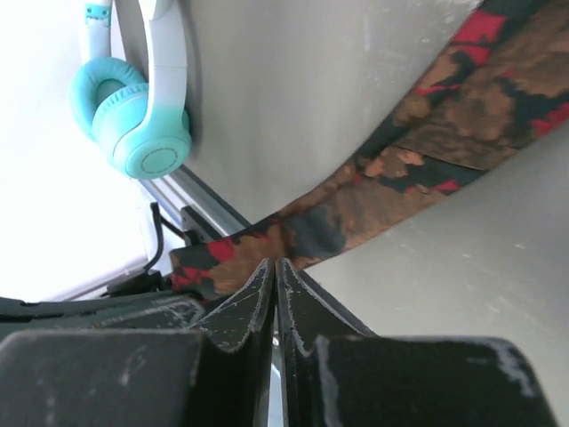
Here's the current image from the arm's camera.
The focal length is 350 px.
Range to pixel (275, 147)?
Roughly 23.6cm.
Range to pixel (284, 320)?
Roughly 8.3cm.
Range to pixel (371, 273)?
Roughly 20.9cm.
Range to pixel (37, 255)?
Roughly 54.7cm.
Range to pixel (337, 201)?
Roughly 19.3cm.
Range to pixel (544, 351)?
Roughly 14.4cm.
